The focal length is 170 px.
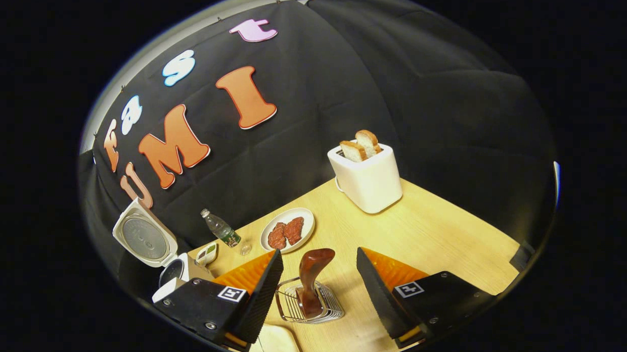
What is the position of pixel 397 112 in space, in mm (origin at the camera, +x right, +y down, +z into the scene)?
(373, -326, 601)

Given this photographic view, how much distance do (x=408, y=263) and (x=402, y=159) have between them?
65.8 centimetres

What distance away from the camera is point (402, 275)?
0.077 meters

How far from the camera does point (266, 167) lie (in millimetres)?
645

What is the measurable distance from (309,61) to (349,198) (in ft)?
2.121

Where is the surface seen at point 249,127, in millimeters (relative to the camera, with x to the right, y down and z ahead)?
(-253, -217, 573)

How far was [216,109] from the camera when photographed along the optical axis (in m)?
0.508

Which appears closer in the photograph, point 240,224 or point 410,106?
point 410,106

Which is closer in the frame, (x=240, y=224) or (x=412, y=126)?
(x=412, y=126)

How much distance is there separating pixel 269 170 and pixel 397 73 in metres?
0.716

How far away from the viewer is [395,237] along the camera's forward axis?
28.1 centimetres

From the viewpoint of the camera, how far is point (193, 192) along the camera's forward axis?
59.4 centimetres

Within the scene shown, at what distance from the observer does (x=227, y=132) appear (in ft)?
1.825

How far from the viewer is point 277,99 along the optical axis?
1.841ft

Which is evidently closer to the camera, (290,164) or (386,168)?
(386,168)

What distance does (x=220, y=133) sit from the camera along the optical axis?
55.0cm

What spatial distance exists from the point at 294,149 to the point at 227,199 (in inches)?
15.51
